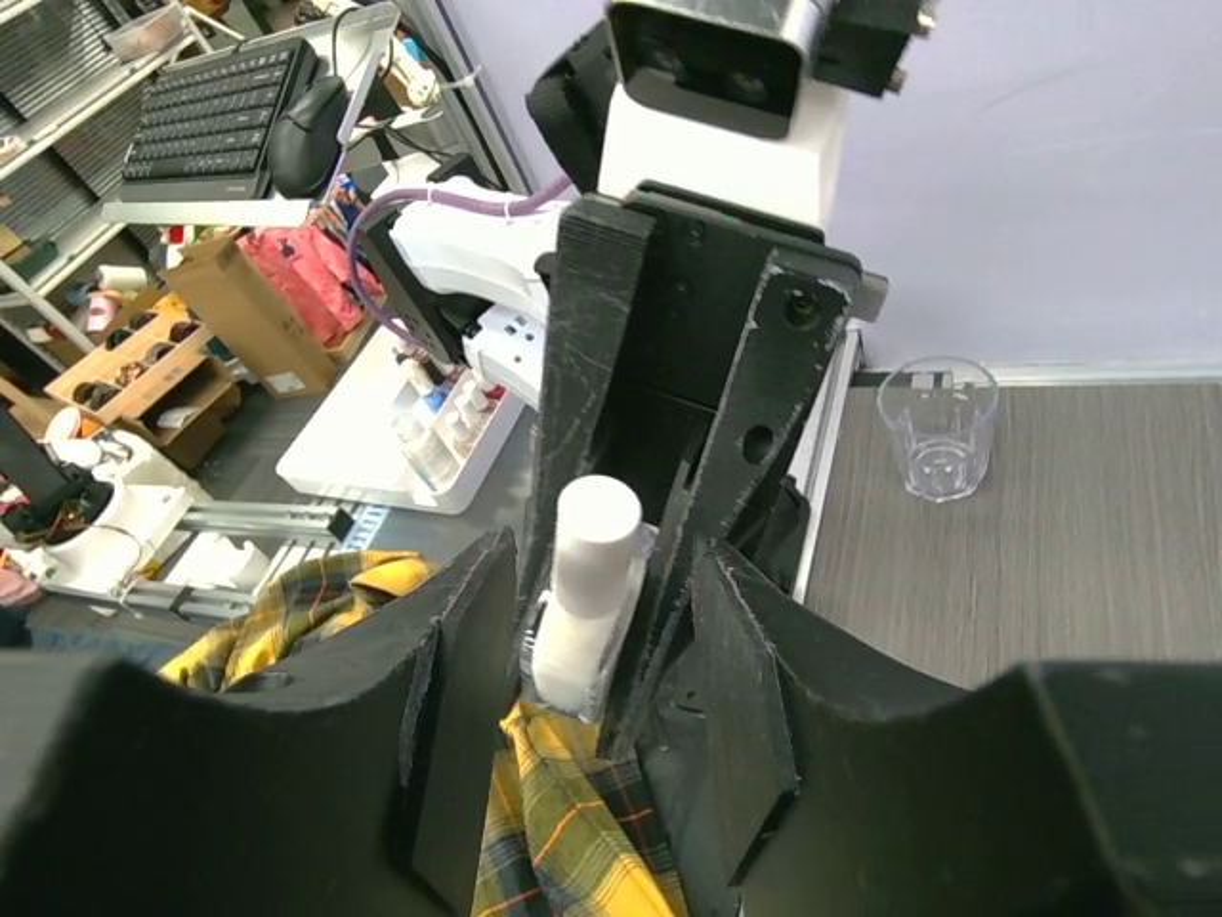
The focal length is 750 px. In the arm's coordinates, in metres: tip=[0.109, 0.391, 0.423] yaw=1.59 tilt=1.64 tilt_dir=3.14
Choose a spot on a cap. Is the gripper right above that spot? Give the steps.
Cap: at (594, 539)
Spot straight below the gripper: (599, 547)
Offset right in the picture ~ 0.002 m
Offset up in the picture ~ -0.006 m
Picture right, in the arm's axes = (cos(yaw), sin(yaw)) = (cos(1.59), sin(1.59)) = (-0.019, 1.000)
Picture up, in the arm's axes = (-sin(yaw), cos(yaw)) = (-1.000, -0.019)
Move = offset right * picture right + offset up * picture up = 0.002 * (-0.019, 1.000) + (-0.006) * (-1.000, -0.019) = (0.006, 0.002) m
New position = tip + move = (0.109, 0.391) + (0.006, 0.002) = (0.115, 0.393) m
Length of the move = sqrt(0.006**2 + 0.002**2) = 0.006 m
Lined up (within 0.02 m)? 0.006 < 0.02, so yes
